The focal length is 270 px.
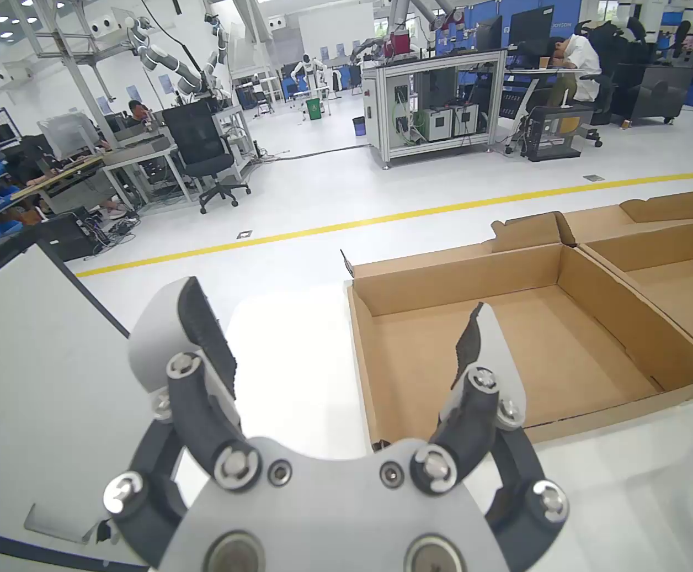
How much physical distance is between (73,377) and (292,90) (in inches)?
275.38

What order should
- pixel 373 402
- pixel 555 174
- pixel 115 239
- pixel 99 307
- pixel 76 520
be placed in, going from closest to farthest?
pixel 373 402
pixel 76 520
pixel 99 307
pixel 555 174
pixel 115 239

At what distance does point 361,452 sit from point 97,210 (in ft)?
14.048

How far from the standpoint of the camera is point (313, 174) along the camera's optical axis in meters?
3.130

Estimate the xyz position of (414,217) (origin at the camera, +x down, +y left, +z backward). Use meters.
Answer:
(-0.523, -0.523, -2.049)

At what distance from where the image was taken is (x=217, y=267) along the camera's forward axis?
193.7 cm

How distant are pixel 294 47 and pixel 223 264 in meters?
5.756

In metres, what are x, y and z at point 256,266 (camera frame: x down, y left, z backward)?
(-0.140, 0.645, -1.866)

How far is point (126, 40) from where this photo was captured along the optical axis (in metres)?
2.669

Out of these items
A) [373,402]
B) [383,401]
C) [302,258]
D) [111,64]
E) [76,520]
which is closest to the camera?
[373,402]

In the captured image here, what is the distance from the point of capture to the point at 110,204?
121.99 inches

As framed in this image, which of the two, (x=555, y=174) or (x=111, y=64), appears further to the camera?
(x=111, y=64)

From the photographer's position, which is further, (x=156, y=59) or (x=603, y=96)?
(x=603, y=96)

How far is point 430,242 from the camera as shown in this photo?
1789 millimetres

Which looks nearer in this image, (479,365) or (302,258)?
(479,365)

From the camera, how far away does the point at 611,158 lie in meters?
2.393

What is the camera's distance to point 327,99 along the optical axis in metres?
5.660

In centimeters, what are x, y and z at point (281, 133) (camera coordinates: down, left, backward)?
(-279.5, 119.0, -477.1)

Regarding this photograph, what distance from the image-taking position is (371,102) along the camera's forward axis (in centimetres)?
279.1

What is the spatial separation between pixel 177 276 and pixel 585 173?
349.4 centimetres

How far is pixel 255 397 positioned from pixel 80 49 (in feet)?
15.495

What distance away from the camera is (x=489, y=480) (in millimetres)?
228

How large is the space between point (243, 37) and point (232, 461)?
7.243 meters
